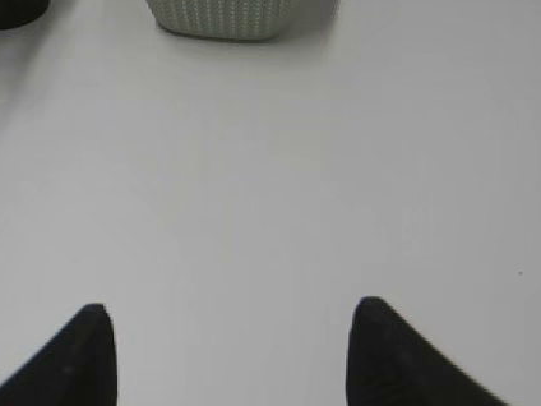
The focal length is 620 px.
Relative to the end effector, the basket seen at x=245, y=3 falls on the right.
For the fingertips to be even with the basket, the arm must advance 42 centimetres.
